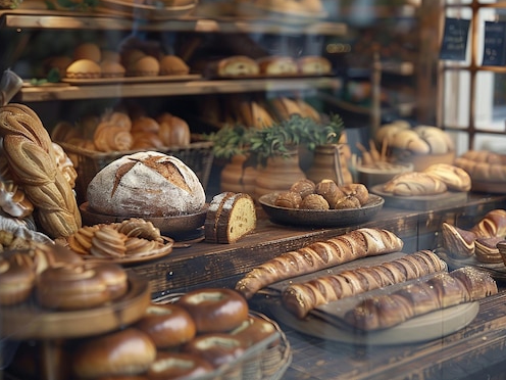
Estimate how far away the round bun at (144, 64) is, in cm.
425.4
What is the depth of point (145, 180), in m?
2.555
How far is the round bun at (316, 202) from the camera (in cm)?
288.6
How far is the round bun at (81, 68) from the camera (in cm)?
400.4
